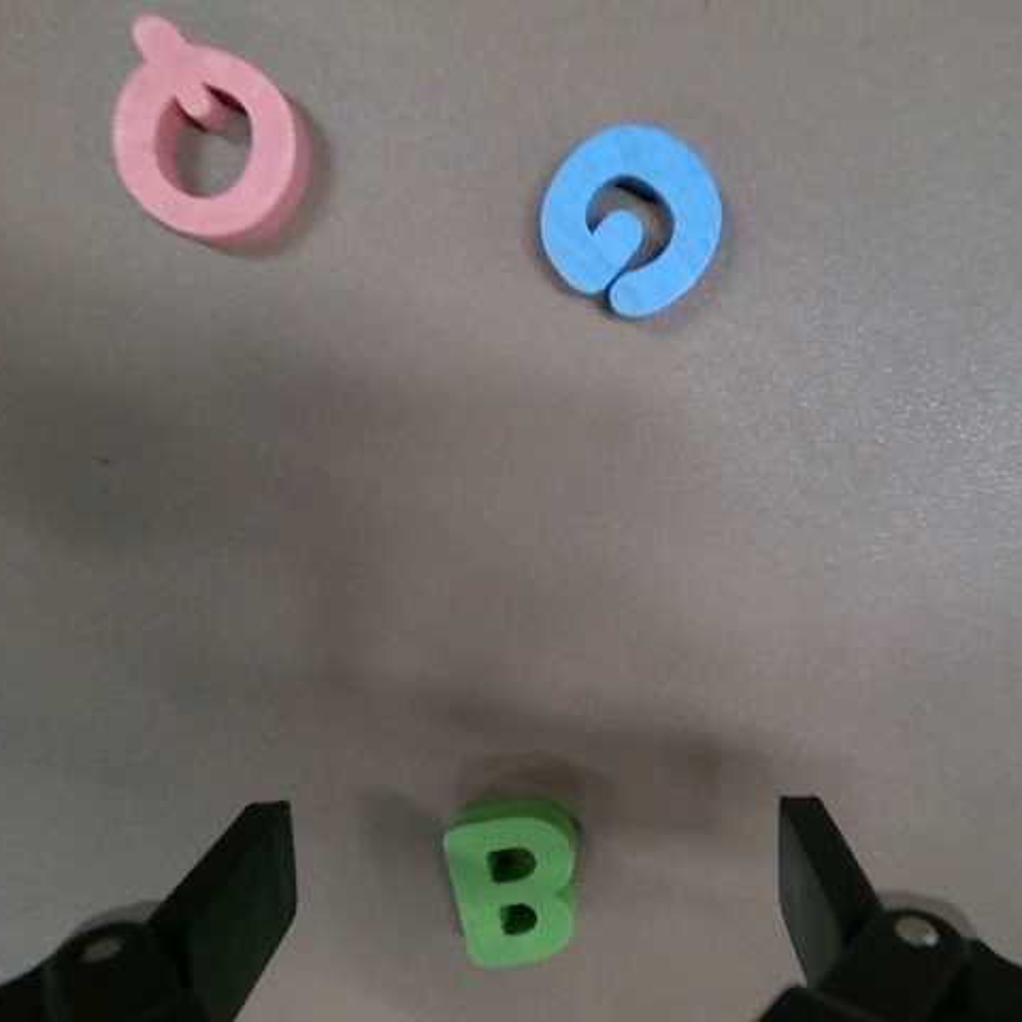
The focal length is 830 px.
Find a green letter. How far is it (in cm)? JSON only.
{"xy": [512, 850], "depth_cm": 16.5}
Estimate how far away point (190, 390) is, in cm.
15.8
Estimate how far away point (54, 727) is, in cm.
16.8
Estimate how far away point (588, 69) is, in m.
0.149
